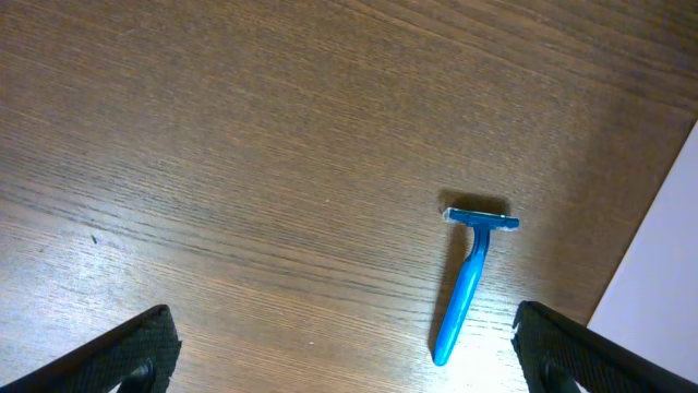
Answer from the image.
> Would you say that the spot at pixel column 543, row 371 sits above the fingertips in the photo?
No.
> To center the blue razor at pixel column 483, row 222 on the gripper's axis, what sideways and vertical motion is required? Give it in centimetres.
Right by 7.8 centimetres, down by 3.1 centimetres.
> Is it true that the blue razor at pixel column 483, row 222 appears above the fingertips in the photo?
Yes.
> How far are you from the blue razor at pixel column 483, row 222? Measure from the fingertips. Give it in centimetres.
13.6 centimetres.
